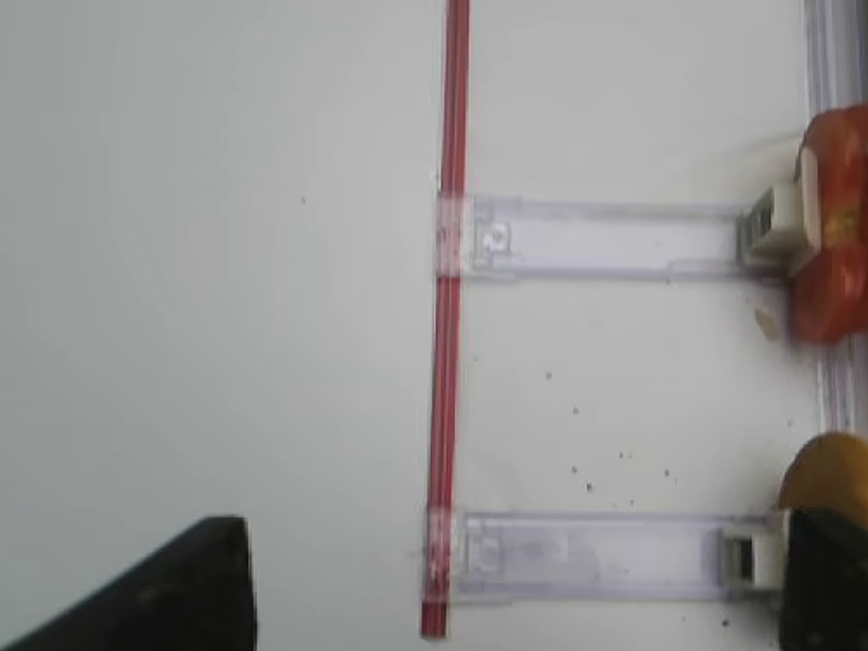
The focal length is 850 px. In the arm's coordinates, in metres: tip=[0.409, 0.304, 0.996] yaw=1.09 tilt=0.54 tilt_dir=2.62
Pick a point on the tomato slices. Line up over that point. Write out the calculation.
Tomato slices: at (861, 217)
Going straight down, the gripper lands at: (499, 535)
Offset right in the image ≈ 0.134 m
Offset up in the image ≈ 0.117 m
Image right, in the arm's axes = (cos(yaw), sin(yaw)) = (cos(1.09), sin(1.09)) = (0.462, 0.887)
Image up, in the arm's axes = (-sin(yaw), cos(yaw)) = (-0.887, 0.462)
Move = offset right * image right + offset up * image up = 0.134 * (0.462, 0.887) + 0.117 * (-0.887, 0.462) = (-0.042, 0.173) m
Goal = tip + move = (0.409, 0.304) + (-0.042, 0.173) = (0.367, 0.477) m
Distance to move = sqrt((-0.042)^2 + 0.173^2) = 0.178 m
Lined up before moving (within 0.02 m)? 0.178 >= 0.02, so no
